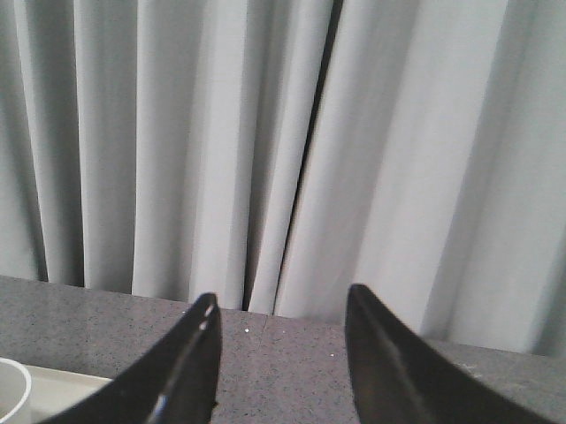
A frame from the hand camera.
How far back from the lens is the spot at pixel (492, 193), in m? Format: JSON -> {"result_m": 0.651}
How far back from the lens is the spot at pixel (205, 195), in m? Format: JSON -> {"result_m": 0.669}
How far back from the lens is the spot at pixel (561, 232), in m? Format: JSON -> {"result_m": 0.626}
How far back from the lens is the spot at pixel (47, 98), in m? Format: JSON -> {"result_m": 0.652}
